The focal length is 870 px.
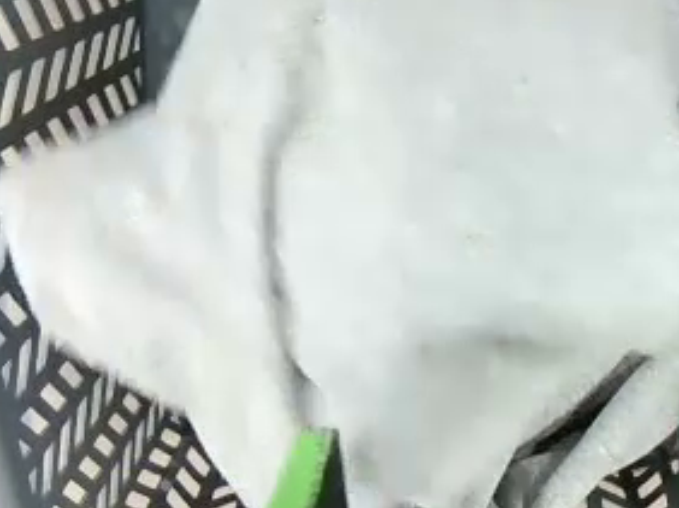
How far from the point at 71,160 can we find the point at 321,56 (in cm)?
7.2

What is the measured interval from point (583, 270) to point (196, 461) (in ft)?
0.648

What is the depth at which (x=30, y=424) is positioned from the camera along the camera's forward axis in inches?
9.04

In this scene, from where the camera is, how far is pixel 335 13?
0.180 m

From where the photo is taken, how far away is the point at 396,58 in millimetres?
181

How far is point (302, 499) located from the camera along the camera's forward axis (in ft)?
0.411

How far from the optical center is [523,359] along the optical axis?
8.65 inches

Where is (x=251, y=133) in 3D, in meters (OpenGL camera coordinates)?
(-0.020, 0.026, -0.189)

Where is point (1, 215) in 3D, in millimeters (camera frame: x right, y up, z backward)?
(-85, 8, -207)

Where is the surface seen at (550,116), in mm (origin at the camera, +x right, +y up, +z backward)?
(45, 30, -184)

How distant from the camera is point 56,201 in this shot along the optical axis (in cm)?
20.9

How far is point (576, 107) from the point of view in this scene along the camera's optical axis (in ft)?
0.595

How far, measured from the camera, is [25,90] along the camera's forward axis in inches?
8.39

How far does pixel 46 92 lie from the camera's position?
0.225 metres

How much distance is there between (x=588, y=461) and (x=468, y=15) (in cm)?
13.3

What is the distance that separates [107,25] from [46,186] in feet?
0.229
